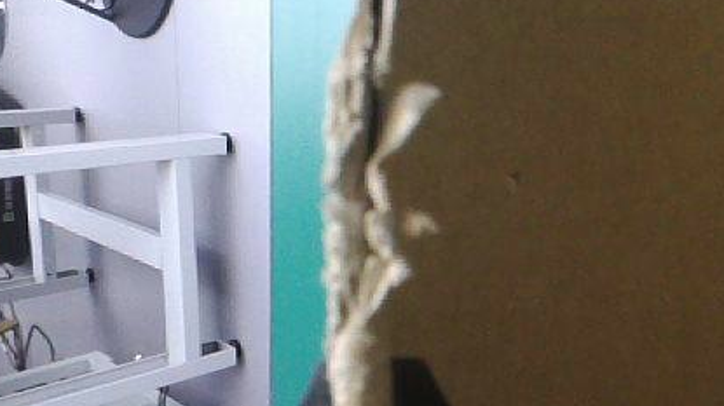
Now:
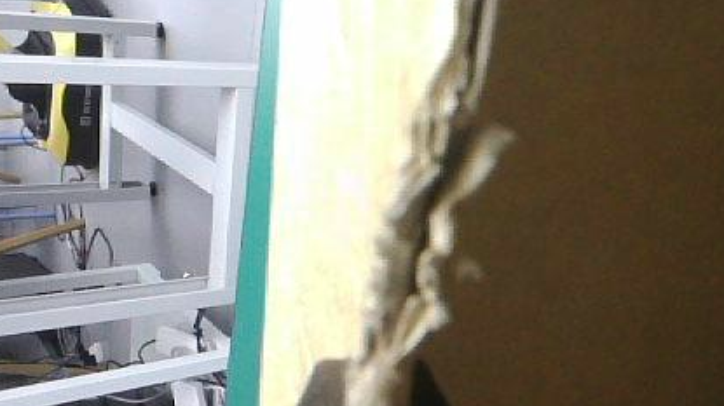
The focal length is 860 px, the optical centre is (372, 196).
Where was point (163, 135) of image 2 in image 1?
[97, 217]
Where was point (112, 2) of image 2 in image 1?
[21, 94]
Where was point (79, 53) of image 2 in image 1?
out of view
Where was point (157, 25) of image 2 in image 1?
[75, 110]
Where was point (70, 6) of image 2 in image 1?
out of view
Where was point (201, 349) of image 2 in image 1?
out of view
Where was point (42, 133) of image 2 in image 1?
out of view
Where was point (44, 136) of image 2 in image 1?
out of view
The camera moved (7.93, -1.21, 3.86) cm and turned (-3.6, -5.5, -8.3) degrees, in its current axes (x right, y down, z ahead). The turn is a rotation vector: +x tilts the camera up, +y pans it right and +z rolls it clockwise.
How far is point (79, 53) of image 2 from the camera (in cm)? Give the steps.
In image 1: out of view, so can't triangulate
Depth by eye ≈ 328.4 cm
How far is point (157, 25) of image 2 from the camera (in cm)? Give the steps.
In image 1: (75, 110)
Lens distortion: small
With the camera's turn undone = (75, 110) rotated by (3.6, 5.5, 8.3) degrees = (181, 23)
Shift in x = 181 − 157 = 24 px
Pixels from centre = 181 − 372 = -191 px
Depth = (focal length × move right − pixels from centre × move ahead) / shift = (860 × 7.93 − (-191) × 3.86) / 24 = (6819.8 − (-737.26)) / 24 = 7557.06 / 24 = 314.9 cm
